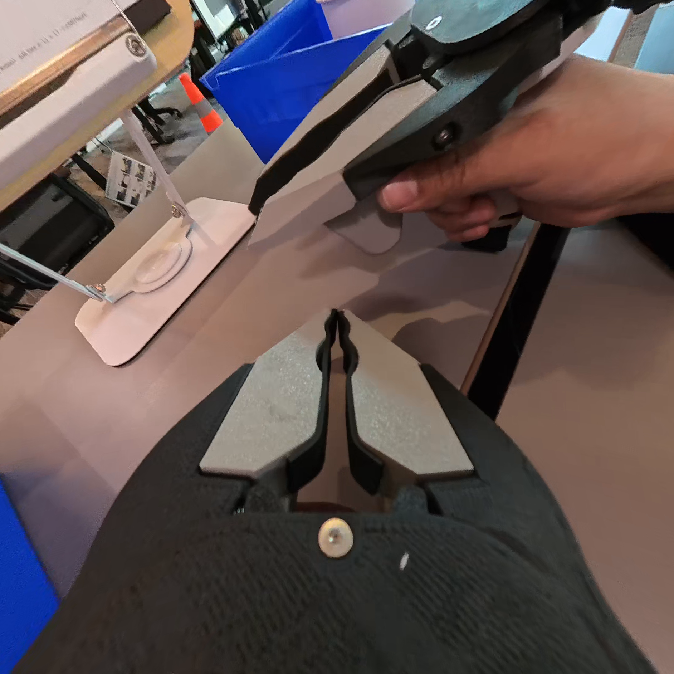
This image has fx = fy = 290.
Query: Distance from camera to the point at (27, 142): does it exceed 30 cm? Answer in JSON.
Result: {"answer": false}
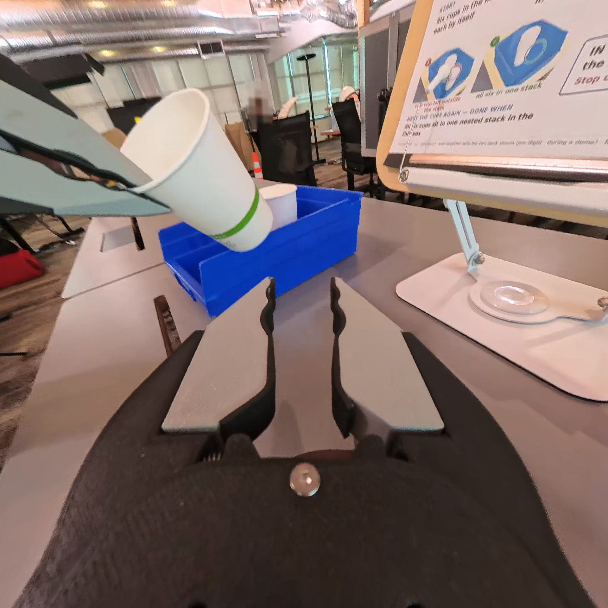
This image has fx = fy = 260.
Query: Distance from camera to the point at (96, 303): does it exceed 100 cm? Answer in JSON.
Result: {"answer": false}
